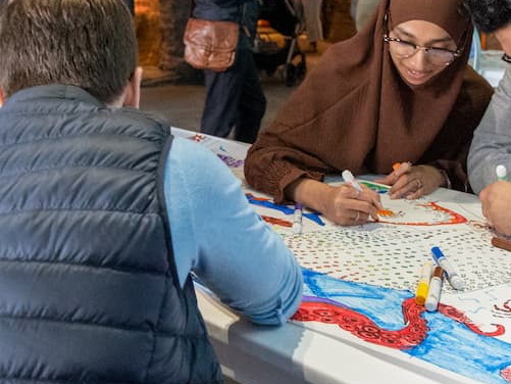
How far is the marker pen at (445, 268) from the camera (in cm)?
177.4
